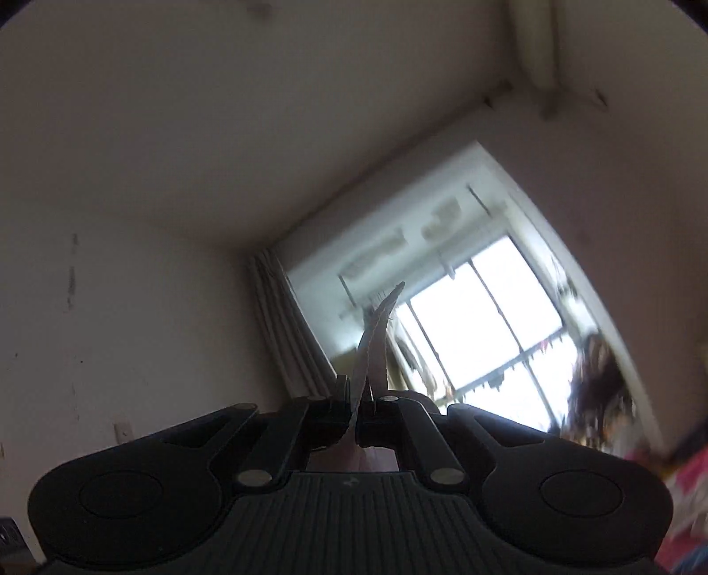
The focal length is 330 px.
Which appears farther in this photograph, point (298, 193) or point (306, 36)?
point (298, 193)

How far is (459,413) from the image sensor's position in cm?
8.1

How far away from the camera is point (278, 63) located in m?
1.123

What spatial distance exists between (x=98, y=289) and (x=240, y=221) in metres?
0.993

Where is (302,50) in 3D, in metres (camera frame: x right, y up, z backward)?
(-0.210, 1.082, -1.106)

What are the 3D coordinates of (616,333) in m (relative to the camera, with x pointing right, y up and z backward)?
(1.329, -0.156, -1.266)

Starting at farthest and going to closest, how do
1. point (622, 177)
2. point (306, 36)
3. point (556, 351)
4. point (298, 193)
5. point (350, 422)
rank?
1. point (556, 351)
2. point (298, 193)
3. point (622, 177)
4. point (306, 36)
5. point (350, 422)

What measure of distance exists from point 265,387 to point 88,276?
1.163 metres

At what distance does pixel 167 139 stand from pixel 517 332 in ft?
9.457

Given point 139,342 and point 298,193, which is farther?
point 298,193

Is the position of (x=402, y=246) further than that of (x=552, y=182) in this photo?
Yes

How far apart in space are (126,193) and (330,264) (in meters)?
1.432

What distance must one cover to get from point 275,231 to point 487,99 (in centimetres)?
166.4

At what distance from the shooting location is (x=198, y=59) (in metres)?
0.948

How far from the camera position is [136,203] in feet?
4.752

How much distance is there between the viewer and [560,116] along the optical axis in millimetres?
1409

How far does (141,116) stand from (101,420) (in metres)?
1.273

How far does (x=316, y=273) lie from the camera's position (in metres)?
2.345

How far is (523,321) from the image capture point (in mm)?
2605

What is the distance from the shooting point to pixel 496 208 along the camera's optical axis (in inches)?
99.95

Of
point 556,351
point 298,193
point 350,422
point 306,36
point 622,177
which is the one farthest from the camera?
point 556,351

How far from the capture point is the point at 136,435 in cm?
106.8

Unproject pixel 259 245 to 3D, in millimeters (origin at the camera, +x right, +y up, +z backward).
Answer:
(-644, 403, -2243)
